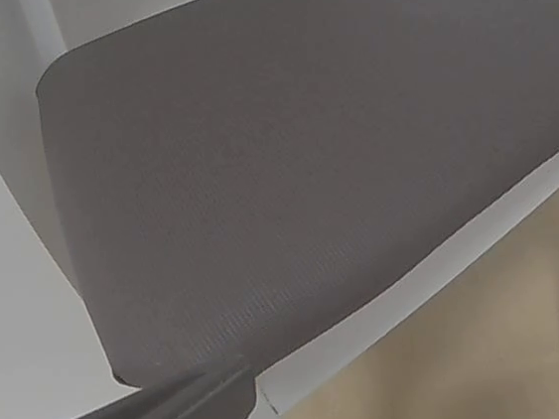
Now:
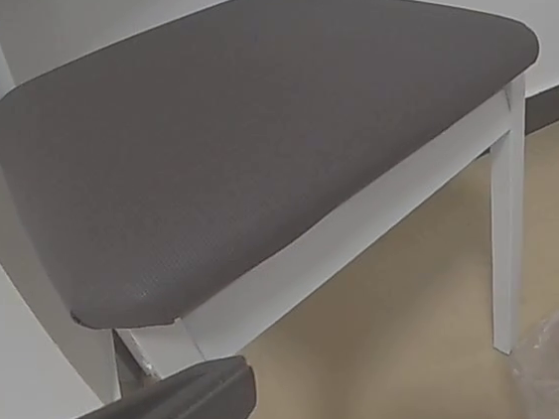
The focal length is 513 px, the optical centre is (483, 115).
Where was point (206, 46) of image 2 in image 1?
[280, 18]
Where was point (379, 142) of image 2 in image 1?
[491, 164]
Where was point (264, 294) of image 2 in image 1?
[343, 335]
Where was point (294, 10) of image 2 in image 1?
out of view
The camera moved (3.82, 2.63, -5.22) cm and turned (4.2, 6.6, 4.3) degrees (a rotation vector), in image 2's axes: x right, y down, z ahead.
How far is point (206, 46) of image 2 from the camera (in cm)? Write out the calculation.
Same point in image 1: (280, 18)
Lens distortion: too large to triangulate
Depth by eye: about 42.1 cm
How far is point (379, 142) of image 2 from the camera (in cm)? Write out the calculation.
Same point in image 1: (491, 164)
Lens distortion: small
With the camera's turn undone = (491, 164) rotated by (-4.2, -6.6, -4.3) degrees = (437, 204)
Disparity in y = 204 - 142 = 62 px
Pixels from centre = 204 - 115 = 89 px
Depth = (focal length * move down - pixels from centre * move ahead) / disparity = (513 * 2.63 - 89 * (-5.22)) / 62 = (1349.19 - (-464.58)) / 62 = 1813.77 / 62 = 29.3 cm
